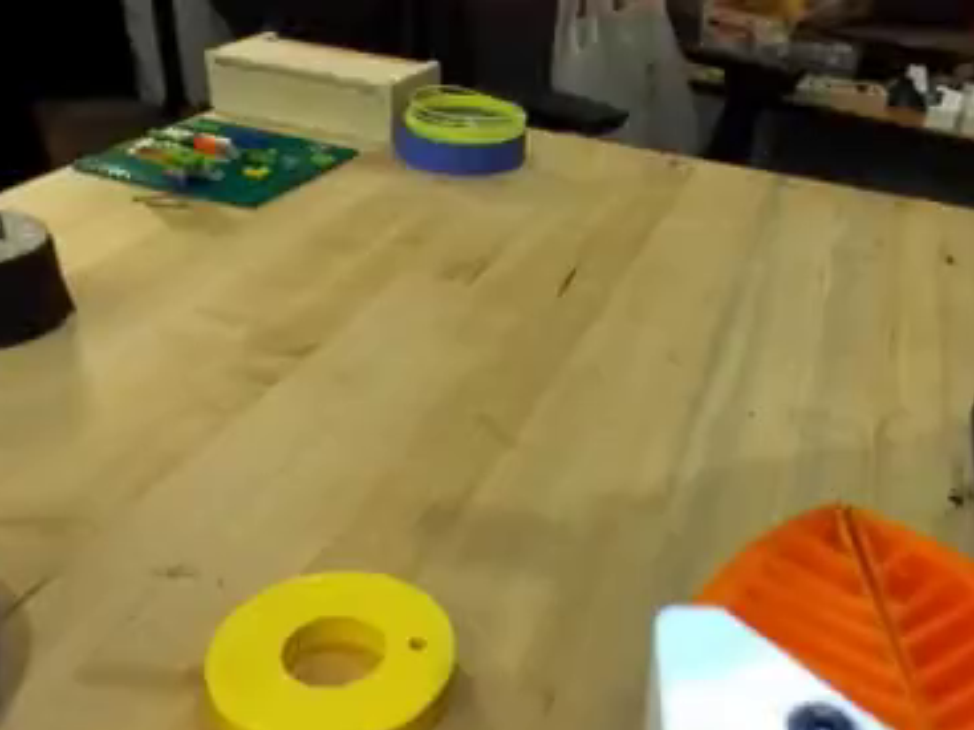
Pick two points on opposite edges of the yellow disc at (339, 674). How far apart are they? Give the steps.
Actual size: about 8.5 cm
Edge pixels: (205, 674), (449, 674)
Apparent size = 449 - 205 = 244 px
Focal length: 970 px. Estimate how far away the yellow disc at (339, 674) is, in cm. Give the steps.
Depth = focal length * actual size / apparent size = 970 * 8.5 / 244 = 33.8 cm
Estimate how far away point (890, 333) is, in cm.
65.6
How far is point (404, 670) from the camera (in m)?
0.351
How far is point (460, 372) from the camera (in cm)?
55.9
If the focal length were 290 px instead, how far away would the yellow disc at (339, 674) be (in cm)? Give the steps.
Depth = focal length * actual size / apparent size = 290 * 8.5 / 244 = 10.1 cm
